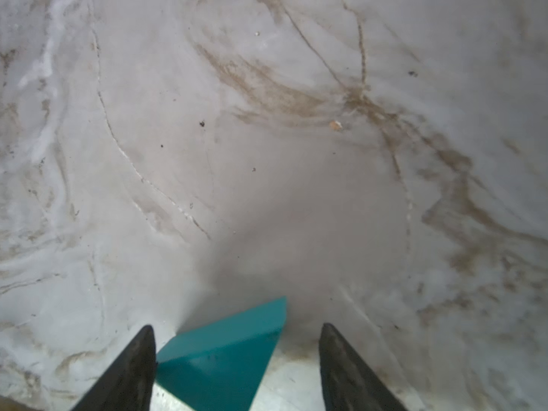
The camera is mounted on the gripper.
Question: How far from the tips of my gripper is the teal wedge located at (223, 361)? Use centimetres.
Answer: 1.0 cm

